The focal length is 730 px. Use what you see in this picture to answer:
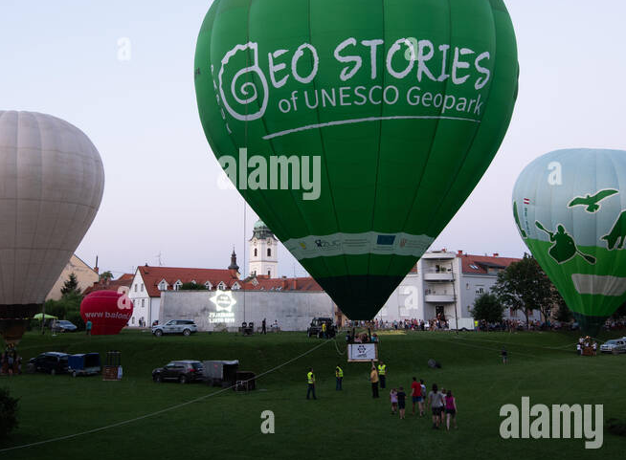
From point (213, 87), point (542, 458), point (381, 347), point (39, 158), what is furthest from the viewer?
point (381, 347)

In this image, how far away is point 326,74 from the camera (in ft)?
71.1

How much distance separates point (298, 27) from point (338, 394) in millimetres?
19350

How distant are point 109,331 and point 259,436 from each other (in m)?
41.9

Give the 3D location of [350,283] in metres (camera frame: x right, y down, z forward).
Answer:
(1.17, 1.68, 23.07)

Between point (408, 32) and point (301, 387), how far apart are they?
74.7 ft

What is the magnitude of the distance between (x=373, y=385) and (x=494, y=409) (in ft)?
20.2

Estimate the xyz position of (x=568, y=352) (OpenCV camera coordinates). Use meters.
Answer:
(18.91, 9.09, 55.57)

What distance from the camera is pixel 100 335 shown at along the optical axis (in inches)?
2327

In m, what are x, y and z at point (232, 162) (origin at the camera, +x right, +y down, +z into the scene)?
(-2.74, -2.30, 24.34)

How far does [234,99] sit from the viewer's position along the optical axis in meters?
23.3

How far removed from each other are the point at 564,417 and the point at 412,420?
5382 millimetres

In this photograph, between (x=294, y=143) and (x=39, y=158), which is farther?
(x=39, y=158)

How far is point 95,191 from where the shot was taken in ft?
135

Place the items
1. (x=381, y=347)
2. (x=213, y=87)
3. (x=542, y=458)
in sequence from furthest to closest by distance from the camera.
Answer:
(x=381, y=347) → (x=213, y=87) → (x=542, y=458)

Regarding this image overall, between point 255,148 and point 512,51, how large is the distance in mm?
9077

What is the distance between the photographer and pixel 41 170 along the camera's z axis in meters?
37.8

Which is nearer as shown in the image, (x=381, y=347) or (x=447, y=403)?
(x=447, y=403)

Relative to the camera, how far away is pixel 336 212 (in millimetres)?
22705

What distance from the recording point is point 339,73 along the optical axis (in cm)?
2162

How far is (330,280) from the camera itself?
77.1 feet

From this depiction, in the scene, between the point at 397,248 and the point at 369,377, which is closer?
the point at 397,248

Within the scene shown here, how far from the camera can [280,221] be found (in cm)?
2399
